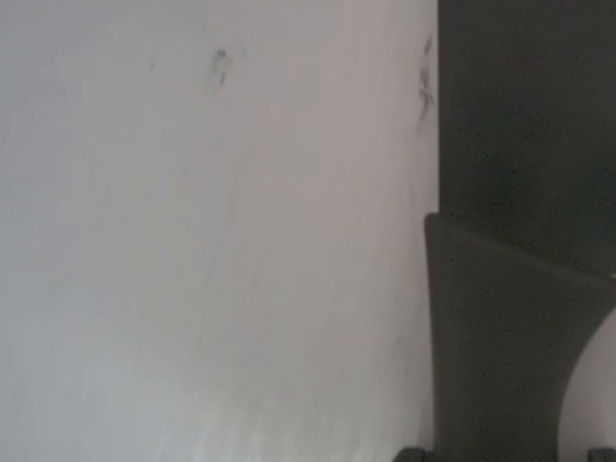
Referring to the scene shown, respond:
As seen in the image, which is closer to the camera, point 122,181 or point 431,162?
point 431,162

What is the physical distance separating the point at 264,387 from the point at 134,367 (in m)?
0.03

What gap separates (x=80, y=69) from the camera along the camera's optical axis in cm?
11.4

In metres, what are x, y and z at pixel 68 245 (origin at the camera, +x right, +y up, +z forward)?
(-0.046, -0.002, 0.121)

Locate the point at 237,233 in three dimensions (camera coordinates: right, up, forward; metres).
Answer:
(-0.013, 0.000, 0.110)

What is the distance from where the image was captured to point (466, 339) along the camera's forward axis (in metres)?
0.08

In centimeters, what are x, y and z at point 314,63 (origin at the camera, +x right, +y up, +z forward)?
(0.2, 3.1, 9.9)

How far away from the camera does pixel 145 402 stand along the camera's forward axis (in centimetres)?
12.1

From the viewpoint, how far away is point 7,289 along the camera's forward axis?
0.414 ft

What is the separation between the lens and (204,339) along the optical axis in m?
0.12

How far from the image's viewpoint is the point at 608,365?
0.298ft

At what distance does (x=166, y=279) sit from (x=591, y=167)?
0.09 meters

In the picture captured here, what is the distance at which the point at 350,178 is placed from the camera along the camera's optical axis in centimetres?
10.1

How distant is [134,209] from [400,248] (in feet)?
0.18

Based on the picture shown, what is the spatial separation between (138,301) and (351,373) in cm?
4.5

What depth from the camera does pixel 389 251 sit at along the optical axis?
100 mm

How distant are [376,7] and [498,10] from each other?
24 millimetres

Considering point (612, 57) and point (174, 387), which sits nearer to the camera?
point (612, 57)

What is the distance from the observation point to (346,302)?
0.345 feet

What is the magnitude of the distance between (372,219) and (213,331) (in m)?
0.04
